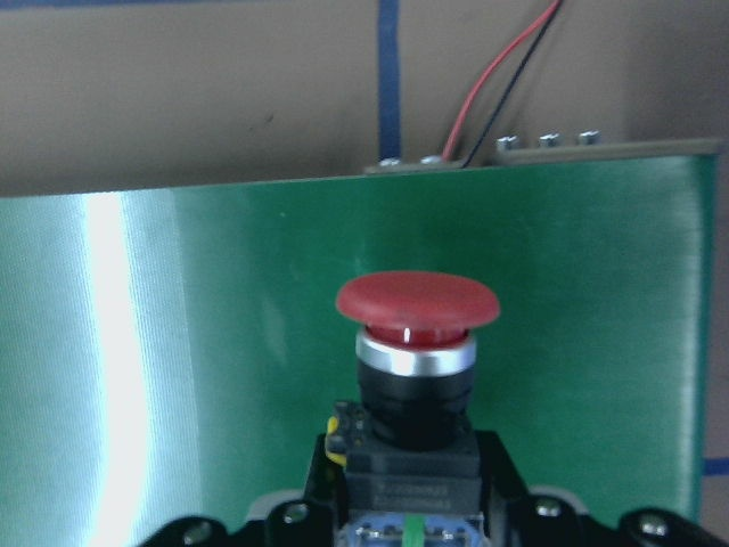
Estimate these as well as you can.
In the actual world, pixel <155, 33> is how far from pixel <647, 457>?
Around 27.0 centimeters.
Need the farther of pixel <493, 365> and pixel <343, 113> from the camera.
pixel <343, 113>
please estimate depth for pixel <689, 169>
Pixel <689, 169> sits about 18.2 centimeters away.
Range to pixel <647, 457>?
The camera is 19.7 centimeters from pixel <647, 457>.
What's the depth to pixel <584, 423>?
Close to 19.5 centimeters.
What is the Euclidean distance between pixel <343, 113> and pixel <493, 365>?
I'd say 13.2 centimeters.
